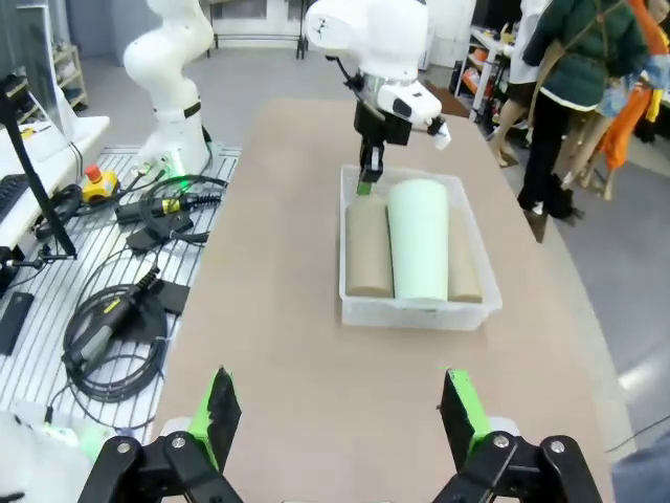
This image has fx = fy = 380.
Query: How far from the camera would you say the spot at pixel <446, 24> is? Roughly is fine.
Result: 3216 millimetres
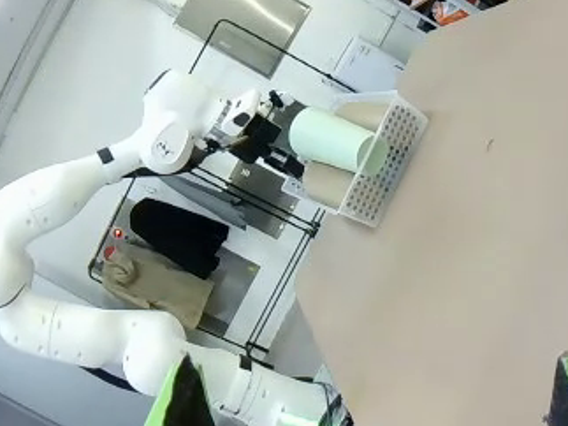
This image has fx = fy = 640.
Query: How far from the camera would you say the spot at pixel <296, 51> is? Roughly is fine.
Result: 4144 millimetres
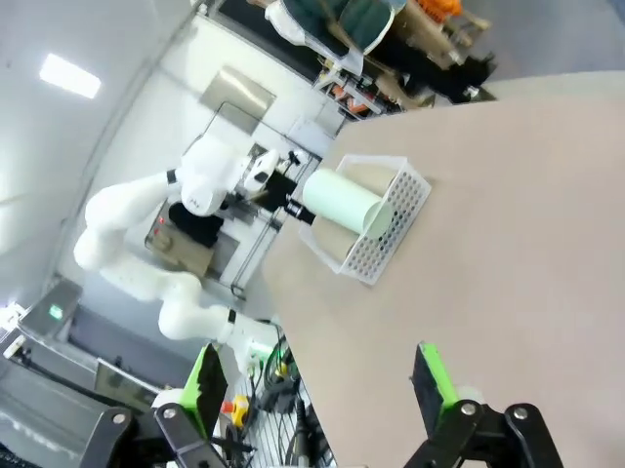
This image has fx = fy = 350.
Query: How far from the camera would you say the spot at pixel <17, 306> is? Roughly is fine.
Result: 2764 millimetres
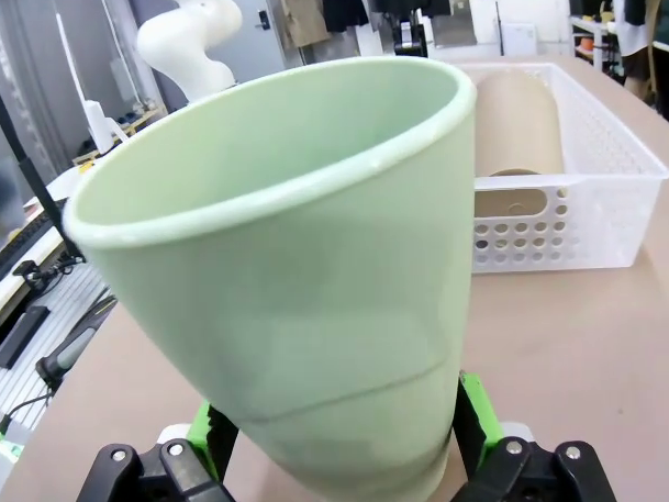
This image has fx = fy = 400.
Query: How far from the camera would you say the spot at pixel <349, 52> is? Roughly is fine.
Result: 3553 millimetres
